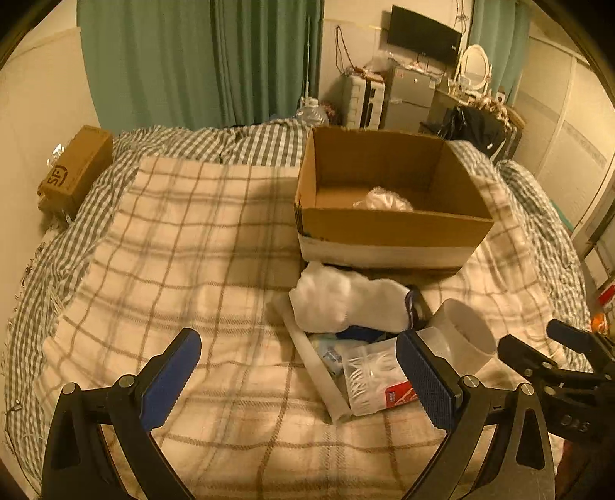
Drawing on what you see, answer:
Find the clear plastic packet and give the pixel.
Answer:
[369,380]

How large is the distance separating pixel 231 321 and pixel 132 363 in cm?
12.1

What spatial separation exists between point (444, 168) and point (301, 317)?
28.1 cm

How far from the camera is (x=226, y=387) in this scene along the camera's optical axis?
0.583 feet

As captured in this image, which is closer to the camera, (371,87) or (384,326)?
(384,326)

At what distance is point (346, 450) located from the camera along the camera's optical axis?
13.1 centimetres

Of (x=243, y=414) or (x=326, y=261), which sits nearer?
(x=243, y=414)

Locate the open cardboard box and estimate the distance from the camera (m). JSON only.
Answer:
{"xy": [392, 227], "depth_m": 0.191}

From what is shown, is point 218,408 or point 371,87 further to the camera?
point 371,87

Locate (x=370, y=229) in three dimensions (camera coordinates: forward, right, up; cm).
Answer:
(19.3, 5.3, 1.7)

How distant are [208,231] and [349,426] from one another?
270 millimetres

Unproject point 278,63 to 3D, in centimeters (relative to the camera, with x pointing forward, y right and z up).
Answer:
(150.8, -23.1, 152.9)

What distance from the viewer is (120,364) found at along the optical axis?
0.168m

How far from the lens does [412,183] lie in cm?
34.2

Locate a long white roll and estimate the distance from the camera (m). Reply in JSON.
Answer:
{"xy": [315, 366], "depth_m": 0.187}

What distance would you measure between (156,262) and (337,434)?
0.874 ft

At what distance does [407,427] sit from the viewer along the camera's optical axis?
0.138 metres

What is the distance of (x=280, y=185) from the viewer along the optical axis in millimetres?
353

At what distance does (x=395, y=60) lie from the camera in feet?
4.639

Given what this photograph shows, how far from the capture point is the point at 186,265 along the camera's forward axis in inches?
9.95
